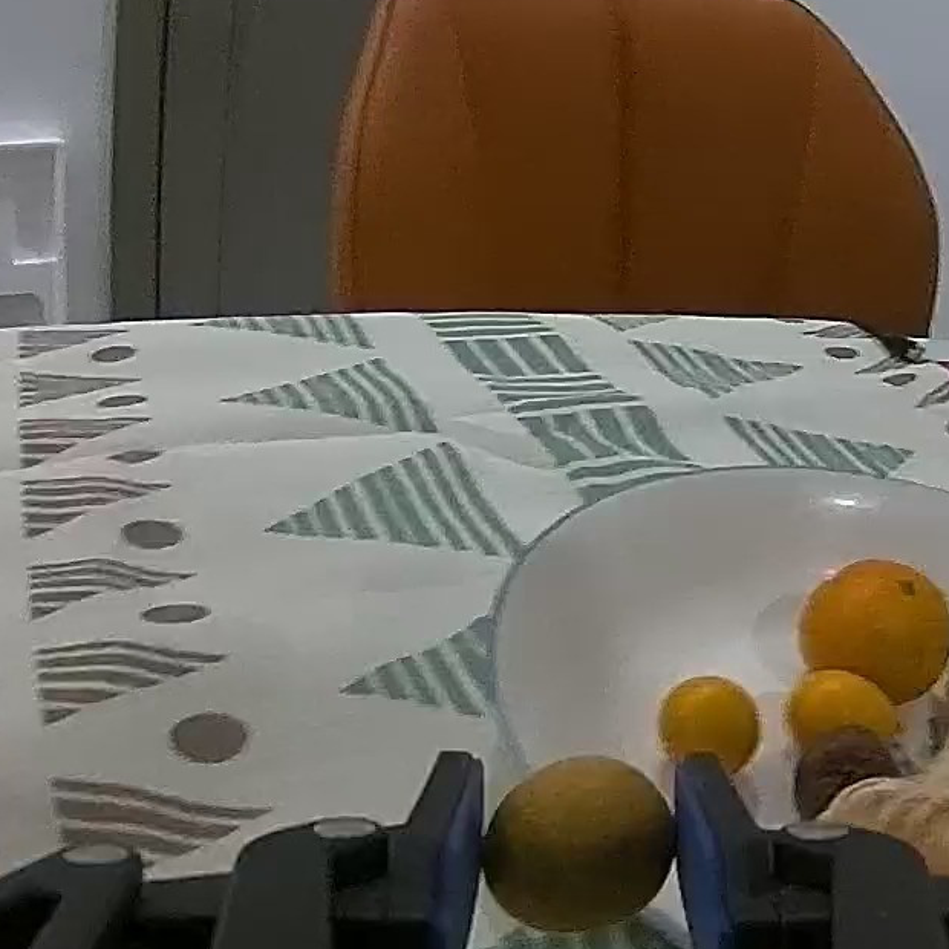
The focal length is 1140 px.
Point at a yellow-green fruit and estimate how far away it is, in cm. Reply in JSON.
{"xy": [582, 830], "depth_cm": 12.6}
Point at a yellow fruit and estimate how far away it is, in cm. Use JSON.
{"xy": [880, 623], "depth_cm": 28.3}
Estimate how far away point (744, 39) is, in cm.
79.6
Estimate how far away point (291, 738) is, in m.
0.257
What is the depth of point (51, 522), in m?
0.318
